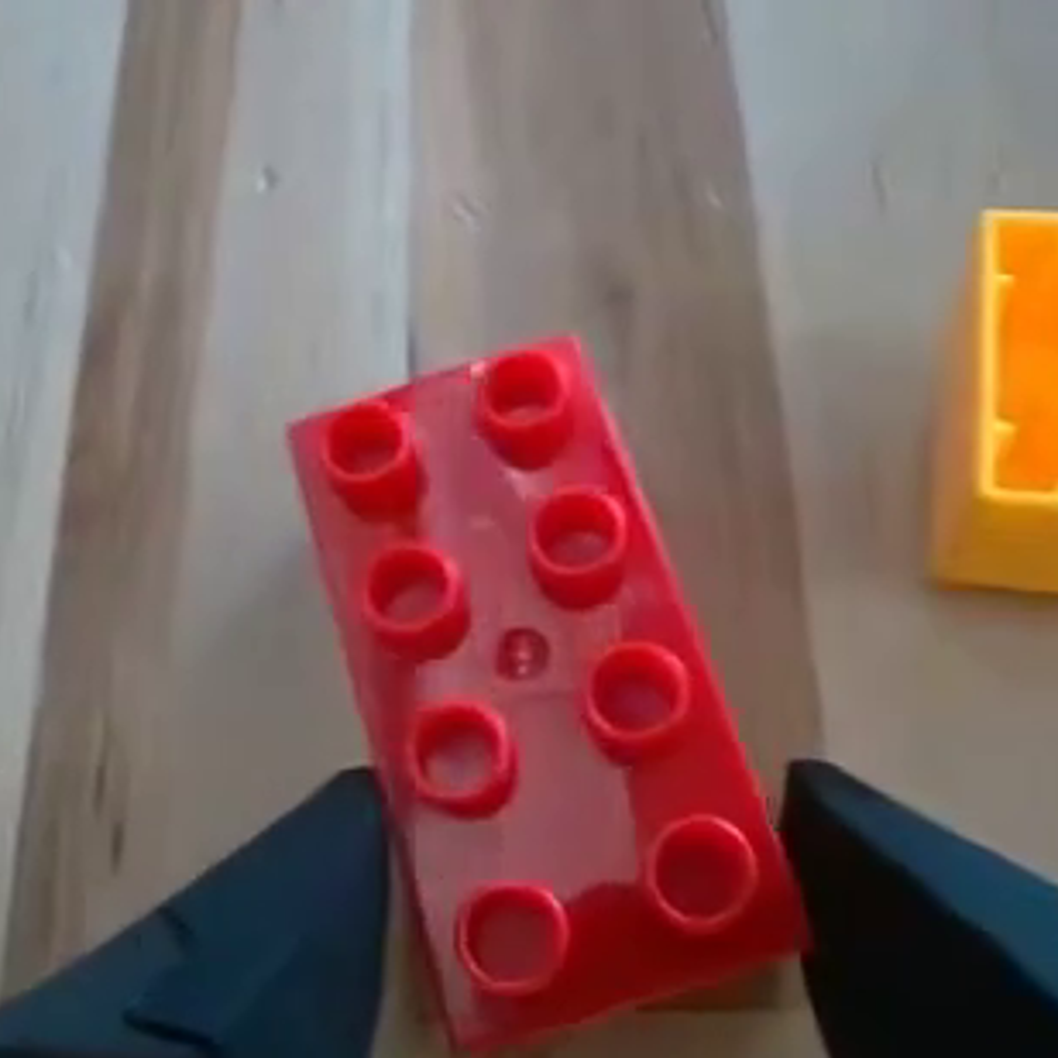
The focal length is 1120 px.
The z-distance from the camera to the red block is 9 centimeters.
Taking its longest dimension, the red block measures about 6 centimeters.
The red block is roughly 3 centimeters across.
